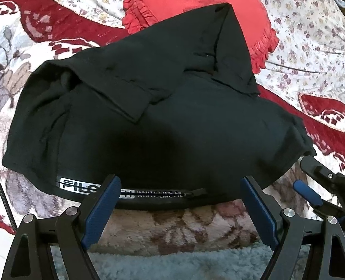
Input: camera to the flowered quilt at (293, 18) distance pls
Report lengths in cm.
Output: About 39.9 centimeters.
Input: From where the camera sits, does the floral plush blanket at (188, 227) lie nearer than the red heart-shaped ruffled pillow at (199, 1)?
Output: Yes.
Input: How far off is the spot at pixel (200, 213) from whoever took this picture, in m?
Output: About 0.186 meters.
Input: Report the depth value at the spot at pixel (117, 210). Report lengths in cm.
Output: About 16.3 centimeters.
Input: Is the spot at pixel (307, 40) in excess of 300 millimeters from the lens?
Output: Yes.
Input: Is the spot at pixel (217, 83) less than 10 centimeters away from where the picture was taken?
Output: No.
